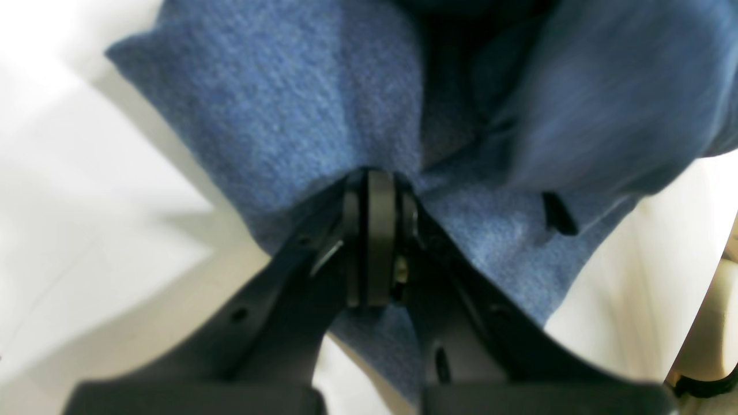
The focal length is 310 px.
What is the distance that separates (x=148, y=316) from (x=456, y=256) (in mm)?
100

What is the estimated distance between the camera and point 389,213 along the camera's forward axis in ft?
0.297

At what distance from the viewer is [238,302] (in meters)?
0.064

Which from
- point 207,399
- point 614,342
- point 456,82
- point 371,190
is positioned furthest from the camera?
point 614,342

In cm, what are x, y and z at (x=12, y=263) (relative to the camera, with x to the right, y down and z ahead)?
(-10.6, 1.5, 8.9)

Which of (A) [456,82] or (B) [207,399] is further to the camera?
(A) [456,82]

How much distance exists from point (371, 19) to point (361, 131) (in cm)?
3.9

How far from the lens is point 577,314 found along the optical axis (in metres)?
0.183

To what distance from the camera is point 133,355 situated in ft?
0.330

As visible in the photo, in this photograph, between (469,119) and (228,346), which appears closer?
(228,346)

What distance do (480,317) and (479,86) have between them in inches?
4.21

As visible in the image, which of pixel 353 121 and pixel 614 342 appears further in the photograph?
pixel 614 342

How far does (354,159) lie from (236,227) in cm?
4.8

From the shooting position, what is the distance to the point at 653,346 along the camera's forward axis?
21.1 cm

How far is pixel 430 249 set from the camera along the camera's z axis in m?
0.085

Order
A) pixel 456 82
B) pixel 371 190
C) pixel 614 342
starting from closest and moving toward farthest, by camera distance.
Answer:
pixel 371 190 < pixel 456 82 < pixel 614 342

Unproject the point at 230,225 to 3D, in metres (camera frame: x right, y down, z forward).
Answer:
(-0.051, 0.005, 0.110)

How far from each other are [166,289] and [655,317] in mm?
286

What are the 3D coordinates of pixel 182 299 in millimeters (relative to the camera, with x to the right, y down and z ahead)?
(-65, 30, 106)

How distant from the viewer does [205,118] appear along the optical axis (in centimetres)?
9.3

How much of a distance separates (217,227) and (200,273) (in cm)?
1.7

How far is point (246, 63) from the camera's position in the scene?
0.306 feet

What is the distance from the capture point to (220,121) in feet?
0.307
